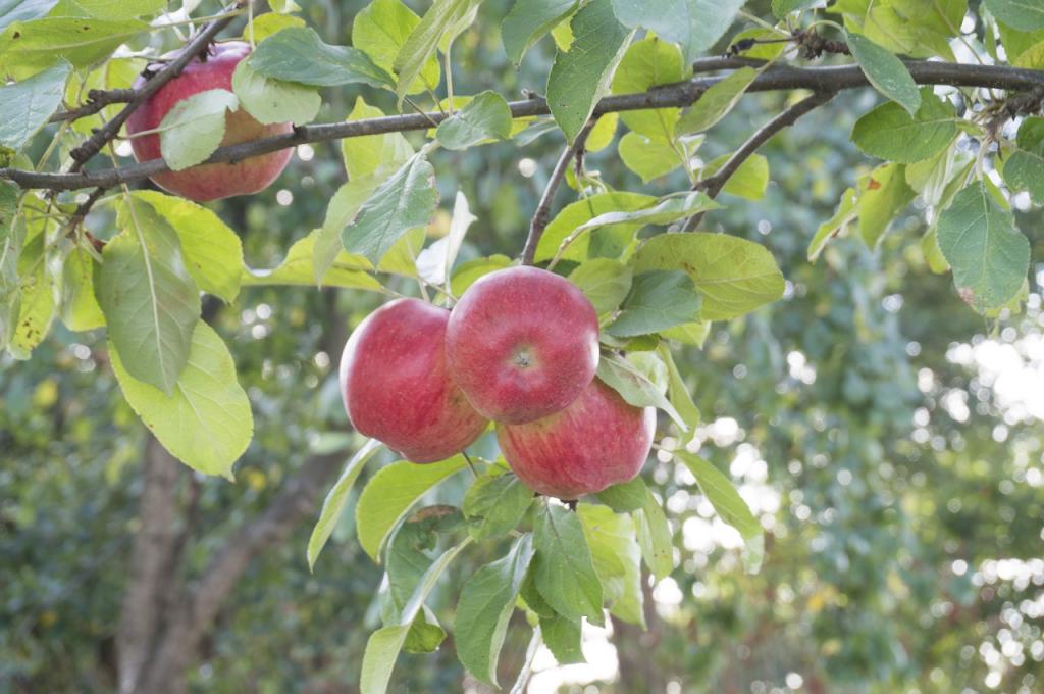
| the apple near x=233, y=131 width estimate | 76 millimetres |
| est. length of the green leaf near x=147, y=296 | 92 millimetres |
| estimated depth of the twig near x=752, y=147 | 772 millimetres |
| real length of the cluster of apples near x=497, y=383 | 142 millimetres |
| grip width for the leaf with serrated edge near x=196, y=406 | 47 millimetres |
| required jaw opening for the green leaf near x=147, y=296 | 47 millimetres |
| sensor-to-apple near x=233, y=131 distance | 740 millimetres |
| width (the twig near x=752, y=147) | 7 millimetres |
